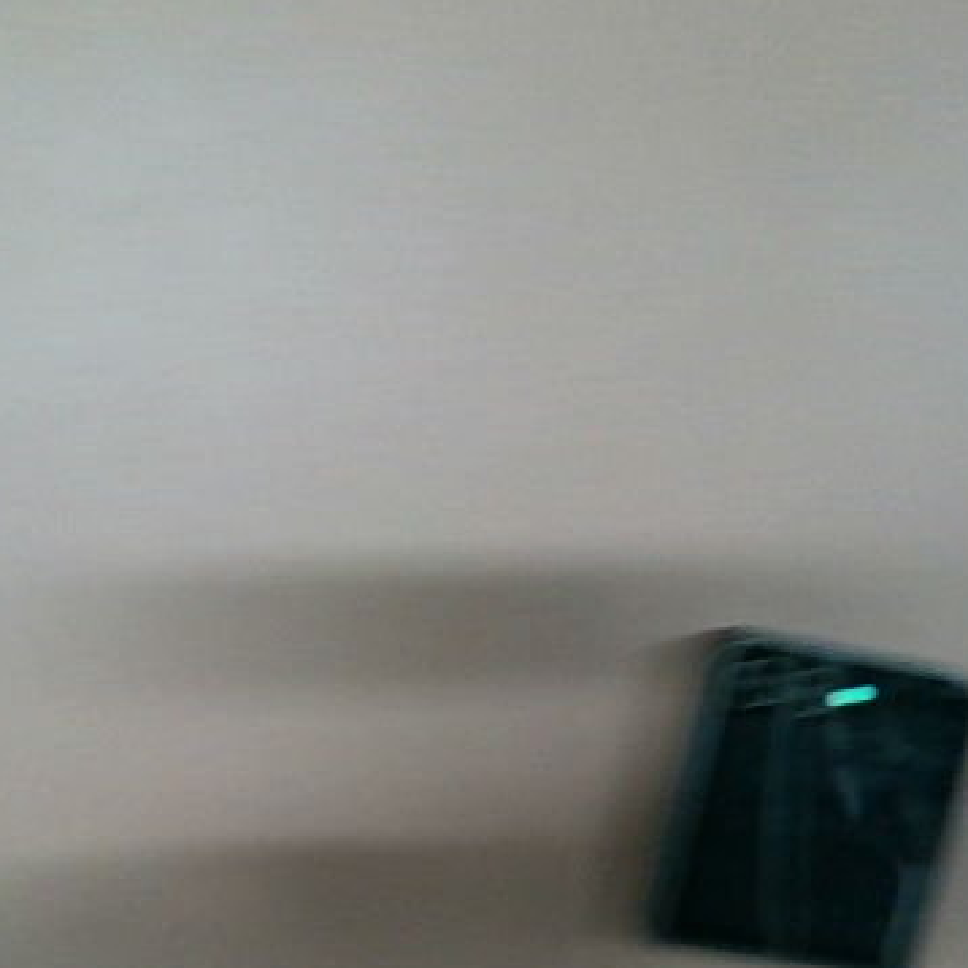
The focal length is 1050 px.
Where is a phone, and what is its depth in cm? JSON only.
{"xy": [828, 755], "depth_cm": 25.3}
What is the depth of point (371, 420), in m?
0.250
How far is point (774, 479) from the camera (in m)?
0.256
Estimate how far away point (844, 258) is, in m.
0.248
